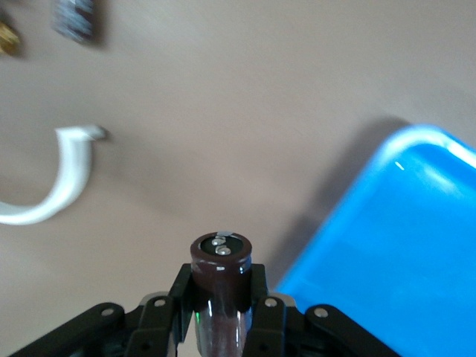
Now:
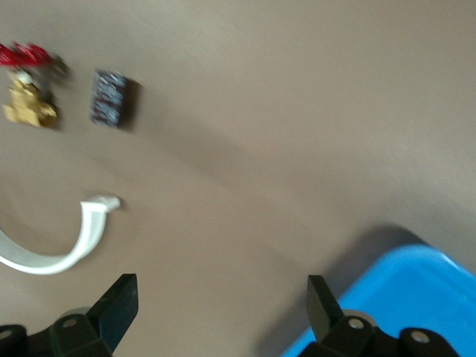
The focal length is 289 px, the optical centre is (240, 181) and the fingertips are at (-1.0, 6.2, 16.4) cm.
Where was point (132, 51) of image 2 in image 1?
out of view
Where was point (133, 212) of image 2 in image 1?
[117, 141]
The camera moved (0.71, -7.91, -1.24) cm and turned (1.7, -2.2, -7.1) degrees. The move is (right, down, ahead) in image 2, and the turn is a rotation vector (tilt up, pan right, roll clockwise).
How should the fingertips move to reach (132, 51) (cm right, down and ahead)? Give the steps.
Same point in image 1: out of view, so can't triangulate
Estimated depth ≈ 26.7 cm
Right of the camera = (x - centre x) × depth / focal length = (132 - 240) × 26.7 / 289 = -10.0 cm
Down from the camera = (y - centre y) × depth / focal length = (51 - 181) × 26.7 / 289 = -12.0 cm
From the fingertips = (right, down, depth) - fingertips = (-10.0, -12.0, 26.7) - (-1.0, 6.2, 16.4) = (-9.0, -18.2, 10.3) cm
Would closing now pinch that exact spot? no
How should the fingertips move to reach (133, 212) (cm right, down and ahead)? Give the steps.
Same point in image 1: (117, 141)
Lens distortion: small
Without the rotation = (117, 141) rotated by (-1.7, 2.2, 7.1) degrees = (136, 136)
Disparity in y = 136 - 212 = -76 px
Pixels from centre = 136 - 181 = -45 px
Depth = (focal length × move down - pixels from centre × move ahead) / disparity = (289 × (-7.91) - (-45) × (-1.24)) / (-76) = (-2285.99 - 55.8) / (-76) = -2341.79 / (-76) = 30.8 cm
Right of the camera = (x - centre x) × depth / focal length = (133 - 240) × 30.8 / 289 = -11.4 cm
Down from the camera = (y - centre y) × depth / focal length = (212 - 181) × 30.8 / 289 = 3.3 cm
From the fingertips = (right, down, depth) - fingertips = (-11.4, 3.3, 30.8) - (-1.0, 6.2, 16.4) = (-10.4, -2.9, 14.4) cm
Would closing now pinch that exact spot? no
